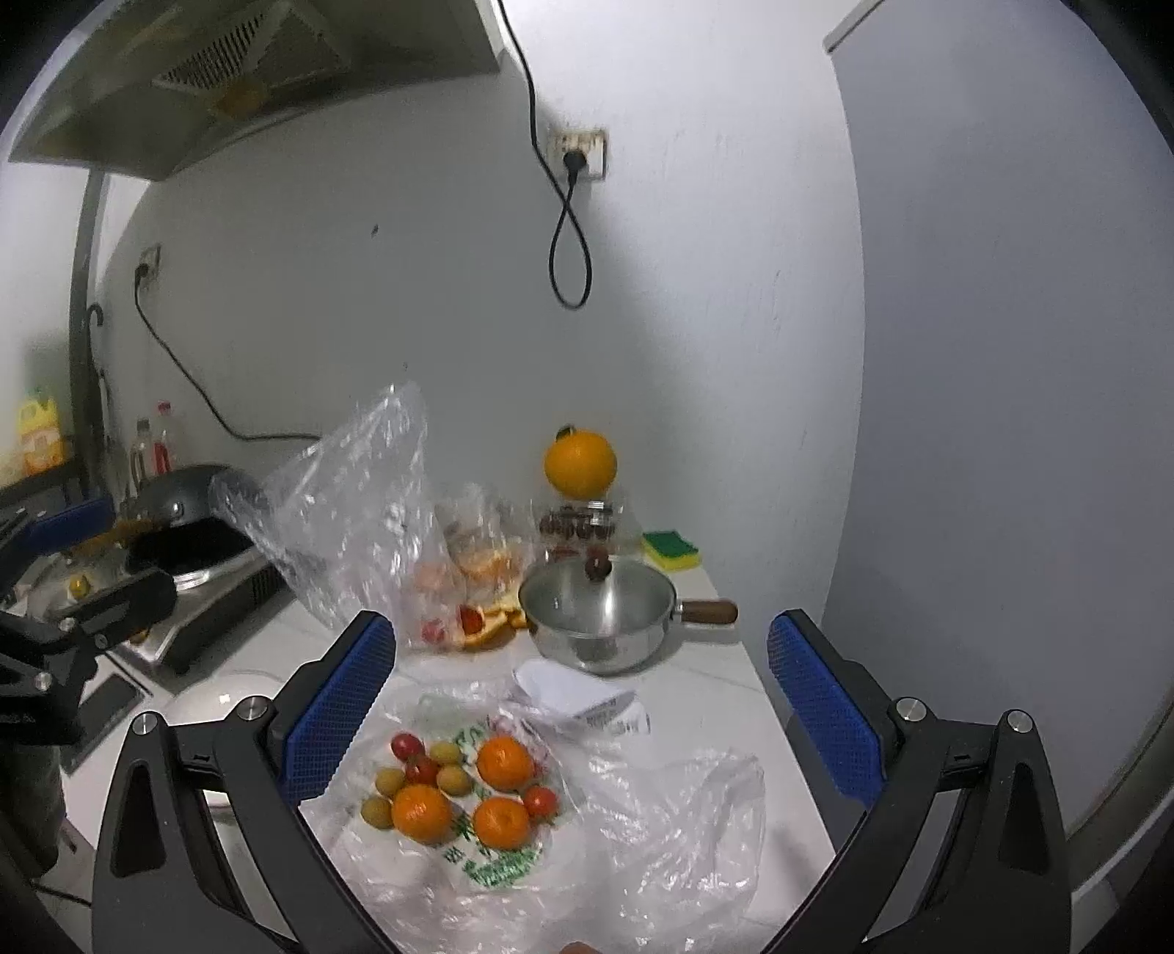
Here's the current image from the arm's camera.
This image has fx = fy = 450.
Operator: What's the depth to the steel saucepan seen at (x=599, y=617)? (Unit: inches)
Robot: 19.4 inches.
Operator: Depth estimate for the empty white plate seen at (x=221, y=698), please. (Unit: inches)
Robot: 12.0 inches.
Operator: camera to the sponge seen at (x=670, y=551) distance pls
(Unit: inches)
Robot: 26.0 inches.
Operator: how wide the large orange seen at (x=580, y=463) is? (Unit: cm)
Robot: 9.8 centimetres.
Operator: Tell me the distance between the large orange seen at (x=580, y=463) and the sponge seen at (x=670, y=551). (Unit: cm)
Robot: 20.6 centimetres.
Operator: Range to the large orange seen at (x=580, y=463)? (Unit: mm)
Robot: 570 millimetres.
